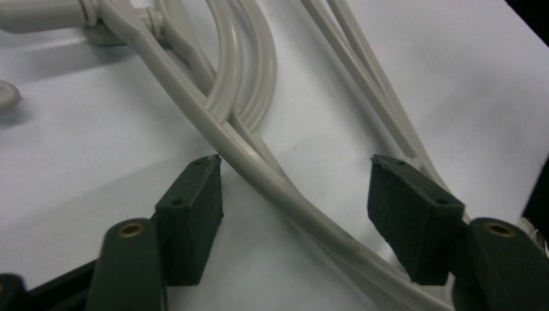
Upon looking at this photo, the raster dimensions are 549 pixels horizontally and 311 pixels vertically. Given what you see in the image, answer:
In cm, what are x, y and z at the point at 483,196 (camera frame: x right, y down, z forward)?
(14.1, 2.7, 18.8)

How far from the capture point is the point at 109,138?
0.108 metres

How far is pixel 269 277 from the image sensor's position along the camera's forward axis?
4.48 inches

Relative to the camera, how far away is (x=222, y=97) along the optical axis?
0.323ft

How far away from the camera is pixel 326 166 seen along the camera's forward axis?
5.78 inches

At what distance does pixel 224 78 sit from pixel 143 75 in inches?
1.70

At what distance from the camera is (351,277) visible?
4.85 inches

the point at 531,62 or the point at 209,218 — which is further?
the point at 531,62

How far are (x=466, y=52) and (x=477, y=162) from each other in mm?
115

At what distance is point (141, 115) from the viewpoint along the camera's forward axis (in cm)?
11.7

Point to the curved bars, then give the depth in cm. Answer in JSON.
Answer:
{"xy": [259, 161], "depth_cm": 9.2}

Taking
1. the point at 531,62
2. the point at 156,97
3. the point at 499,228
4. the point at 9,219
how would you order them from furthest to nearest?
1. the point at 531,62
2. the point at 156,97
3. the point at 9,219
4. the point at 499,228

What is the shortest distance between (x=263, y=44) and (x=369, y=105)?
77 millimetres

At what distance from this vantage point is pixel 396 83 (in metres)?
0.198

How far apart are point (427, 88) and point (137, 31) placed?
19.7cm

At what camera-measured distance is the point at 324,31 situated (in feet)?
0.579

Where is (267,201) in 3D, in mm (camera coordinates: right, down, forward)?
(-3, 20, 125)

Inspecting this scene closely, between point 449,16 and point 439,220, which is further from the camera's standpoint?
point 449,16
